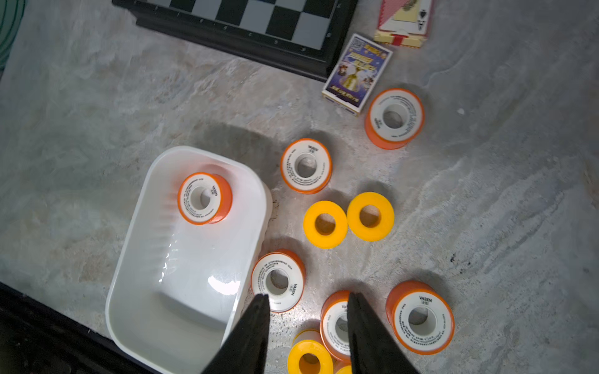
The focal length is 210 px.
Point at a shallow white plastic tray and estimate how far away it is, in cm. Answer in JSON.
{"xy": [184, 268], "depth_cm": 31.2}
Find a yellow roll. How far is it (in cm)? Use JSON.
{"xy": [371, 234], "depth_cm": 26.7}
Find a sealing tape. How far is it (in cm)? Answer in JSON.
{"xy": [425, 338], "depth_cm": 24.9}
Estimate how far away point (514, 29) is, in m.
0.282
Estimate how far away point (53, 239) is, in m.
0.340
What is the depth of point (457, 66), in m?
0.288
